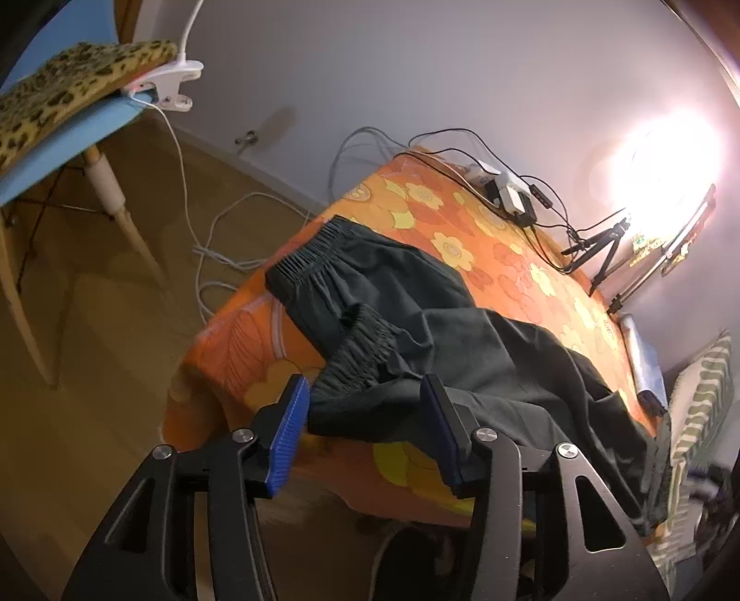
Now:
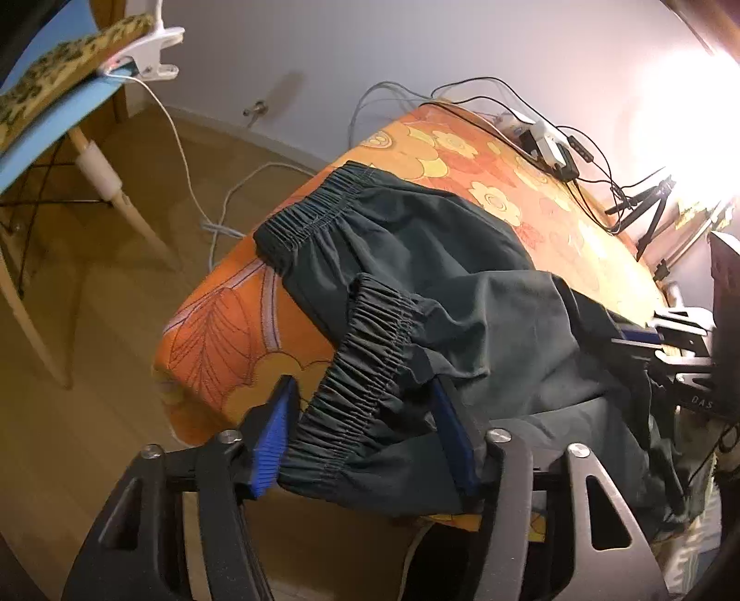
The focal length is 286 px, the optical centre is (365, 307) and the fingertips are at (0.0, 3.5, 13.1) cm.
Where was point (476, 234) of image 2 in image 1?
[429, 280]
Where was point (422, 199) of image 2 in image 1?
[390, 251]
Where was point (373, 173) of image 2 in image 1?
[354, 227]
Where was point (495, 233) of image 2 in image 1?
[444, 279]
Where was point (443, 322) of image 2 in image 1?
[409, 344]
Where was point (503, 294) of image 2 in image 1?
[443, 326]
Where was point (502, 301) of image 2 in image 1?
[443, 331]
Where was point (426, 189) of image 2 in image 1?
[394, 242]
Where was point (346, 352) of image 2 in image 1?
[338, 362]
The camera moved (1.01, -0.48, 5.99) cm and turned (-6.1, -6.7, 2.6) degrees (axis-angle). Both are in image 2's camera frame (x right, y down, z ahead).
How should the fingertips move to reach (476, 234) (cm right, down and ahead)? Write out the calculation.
Same point in image 1: (429, 280)
Lens distortion: too large to triangulate
Estimated depth ~ 17.5 cm
Right of the camera ~ 7.4 cm
Down from the camera ~ -4.8 cm
Offset = (right, down, depth) - fingertips = (7.4, -4.8, 17.5) - (0.0, 3.5, 13.1) = (7.4, -8.3, 4.4) cm
Between the fingers? no
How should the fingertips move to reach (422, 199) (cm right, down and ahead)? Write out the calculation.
Same point in image 1: (390, 251)
Lens distortion: too large to triangulate
Estimated depth ~ 18.4 cm
Right of the camera ~ 3.9 cm
Down from the camera ~ -7.4 cm
Offset = (right, down, depth) - fingertips = (3.9, -7.4, 18.4) - (0.0, 3.5, 13.1) = (3.9, -10.9, 5.3) cm
Between the fingers? no
